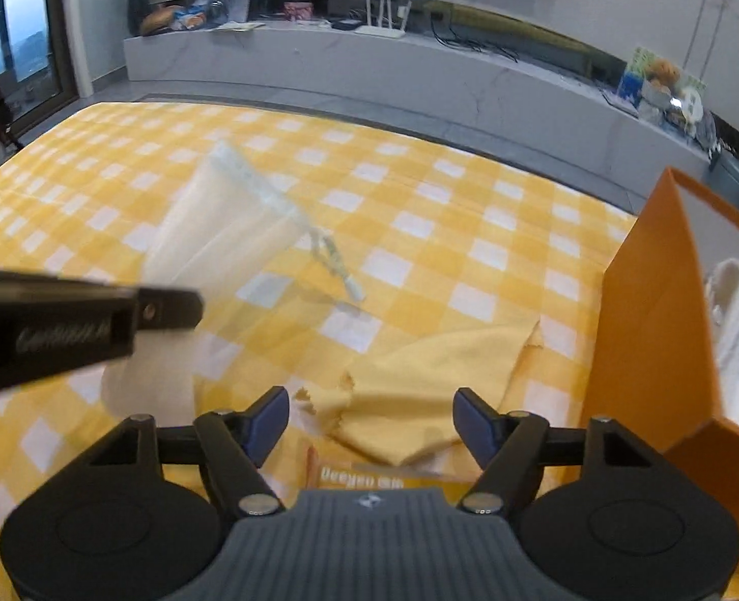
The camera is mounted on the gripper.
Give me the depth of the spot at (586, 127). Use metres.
1.208m

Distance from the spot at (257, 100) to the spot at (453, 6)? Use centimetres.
97.3cm

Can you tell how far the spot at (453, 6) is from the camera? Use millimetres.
1269mm

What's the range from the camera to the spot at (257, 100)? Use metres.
1.509m

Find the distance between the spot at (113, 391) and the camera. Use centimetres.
14.9cm

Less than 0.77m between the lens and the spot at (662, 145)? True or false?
False

